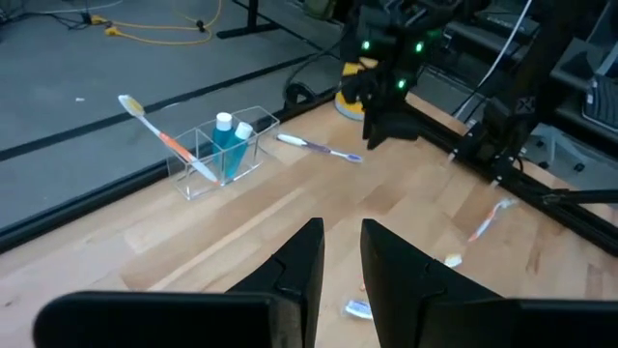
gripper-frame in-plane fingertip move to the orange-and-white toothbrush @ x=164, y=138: 0.215 m to the left, 0.042 m down
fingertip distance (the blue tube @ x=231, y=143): 0.418 m
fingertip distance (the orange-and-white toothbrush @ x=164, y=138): 0.392 m
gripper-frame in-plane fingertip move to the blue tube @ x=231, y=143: 0.140 m to the left, 0.064 m down
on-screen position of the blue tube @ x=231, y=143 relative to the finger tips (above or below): above
